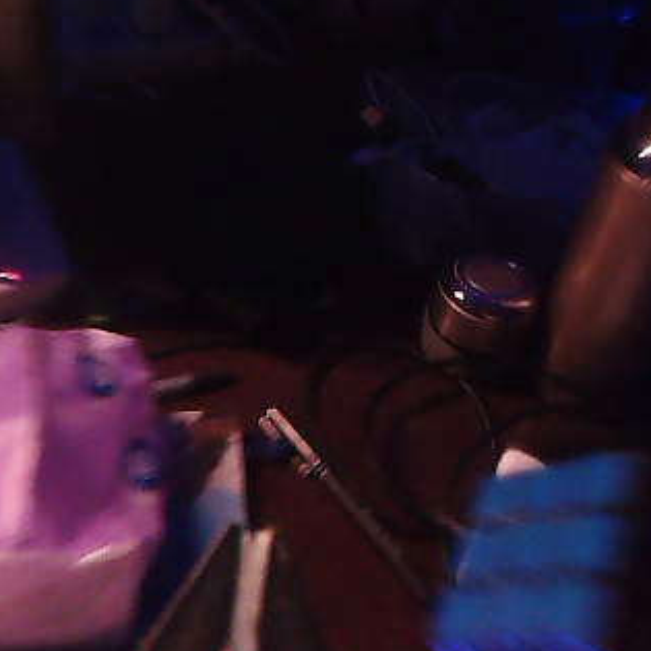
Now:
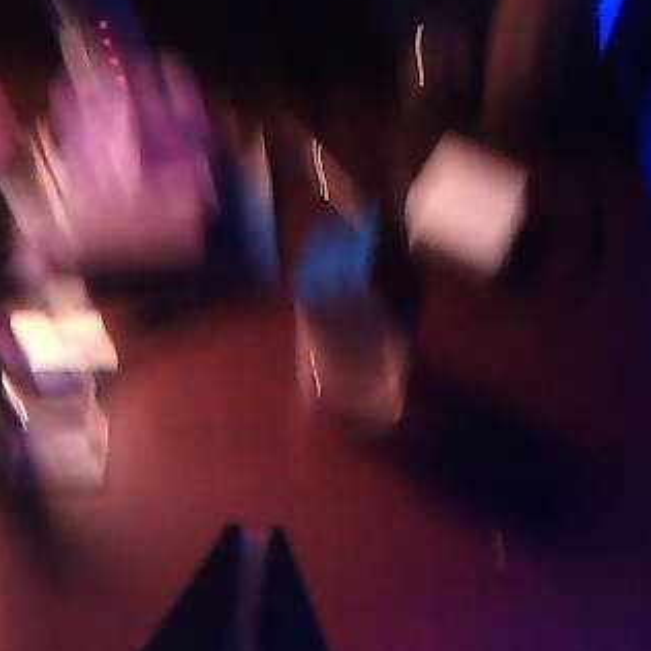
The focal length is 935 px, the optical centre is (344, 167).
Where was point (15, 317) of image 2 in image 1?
out of view
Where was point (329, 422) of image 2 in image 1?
out of view
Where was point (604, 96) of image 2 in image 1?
out of view
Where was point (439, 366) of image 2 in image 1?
out of view
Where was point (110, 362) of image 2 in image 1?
out of view
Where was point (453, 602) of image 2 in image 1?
out of view
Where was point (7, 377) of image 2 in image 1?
out of view
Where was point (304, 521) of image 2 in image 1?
out of view
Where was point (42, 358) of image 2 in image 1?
out of view
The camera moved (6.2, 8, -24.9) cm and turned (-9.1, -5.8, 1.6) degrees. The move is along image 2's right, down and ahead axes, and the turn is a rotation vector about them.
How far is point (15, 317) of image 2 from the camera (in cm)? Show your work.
In image 1: out of view, so can't triangulate
Estimated depth ≈ 67.2 cm
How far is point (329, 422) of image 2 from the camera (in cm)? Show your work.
In image 1: out of view, so can't triangulate
Estimated depth ≈ 64.0 cm
